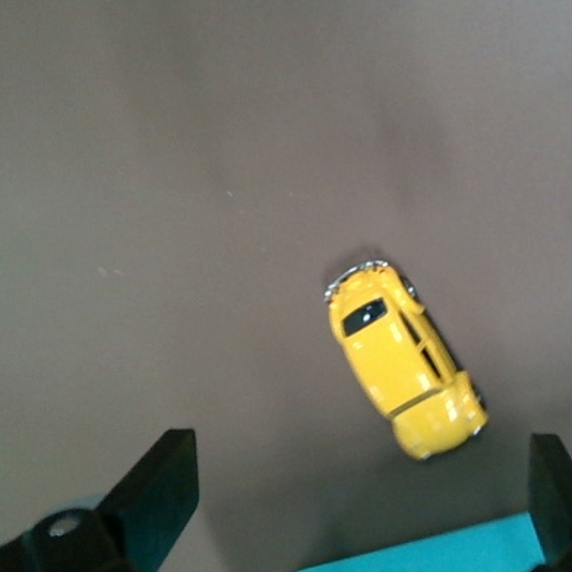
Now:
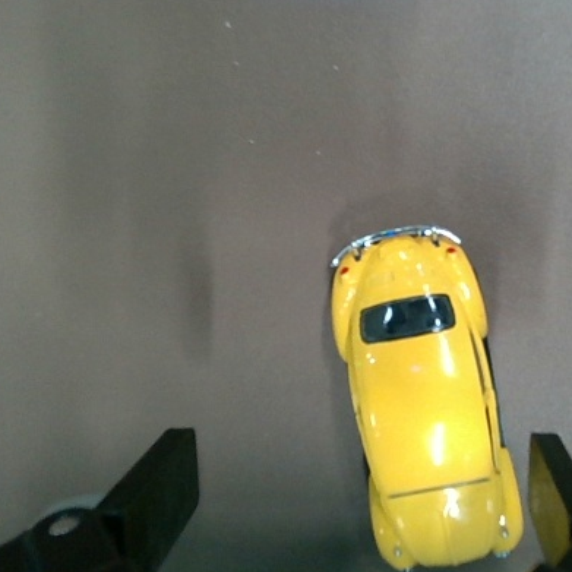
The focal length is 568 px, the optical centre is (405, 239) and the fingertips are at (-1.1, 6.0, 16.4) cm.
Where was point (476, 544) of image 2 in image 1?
[459, 432]
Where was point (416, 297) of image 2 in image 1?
[360, 303]
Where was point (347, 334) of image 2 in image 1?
[339, 335]
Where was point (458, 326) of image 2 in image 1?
[390, 313]
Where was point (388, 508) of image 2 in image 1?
[398, 424]
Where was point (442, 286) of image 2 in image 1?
[378, 293]
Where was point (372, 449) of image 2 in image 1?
[372, 394]
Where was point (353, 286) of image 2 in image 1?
[336, 308]
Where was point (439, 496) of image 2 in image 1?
[420, 408]
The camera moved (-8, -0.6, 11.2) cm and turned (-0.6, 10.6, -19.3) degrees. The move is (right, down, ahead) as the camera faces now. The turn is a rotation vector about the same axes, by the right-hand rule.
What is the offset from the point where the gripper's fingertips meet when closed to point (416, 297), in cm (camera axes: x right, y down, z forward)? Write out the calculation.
Match in image 1: (360, 303)
Lens distortion: small
With the camera's turn undone = (360, 303) rotated by (0.6, -10.6, 19.3) degrees = (235, 262)
Parallax in x = 235 - 416 = -181 px
Pixels from centre = 235 - 405 = -170 px
Depth = (focal length * move right - pixels from centre * move ahead) / parallax = (568 * (-8) - (-170) * 11.2) / (-181) = (-4544 - (-1904)) / (-181) = -2640 / (-181) = 14.6 cm
Right of the camera = (x - centre x) * depth / focal length = (416 - 405) * 14.6 / 568 = 0.3 cm
Down from the camera = (y - centre y) * depth / focal length = (297 - 239) * 14.6 / 568 = 1.5 cm
Offset = (right, down, depth) - fingertips = (0.3, 1.5, 14.6) - (-1.1, 6.0, 16.4) = (1.4, -4.5, -1.8) cm
If I closed now, would that point be between the fingertips? no
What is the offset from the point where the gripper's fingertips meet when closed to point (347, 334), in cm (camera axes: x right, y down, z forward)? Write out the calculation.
Match in image 1: (339, 335)
Lens distortion: small
With the camera's turn undone = (339, 335) rotated by (0.6, -10.6, 19.3) degrees = (202, 287)
Parallax in x = 202 - 347 = -145 px
Pixels from centre = 202 - 405 = -203 px
Depth = (focal length * move right - pixels from centre * move ahead) / parallax = (568 * (-8) - (-203) * 11.2) / (-145) = (-4544 - (-2273.6)) / (-145) = -2270.4 / (-145) = 15.7 cm
Right of the camera = (x - centre x) * depth / focal length = (347 - 405) * 15.7 / 568 = -1.6 cm
Down from the camera = (y - centre y) * depth / focal length = (334 - 239) * 15.7 / 568 = 2.6 cm
Offset = (right, down, depth) - fingertips = (-1.6, 2.6, 15.7) - (-1.1, 6.0, 16.4) = (-0.5, -3.4, -0.7) cm
If I closed now, would that point be between the fingertips? no
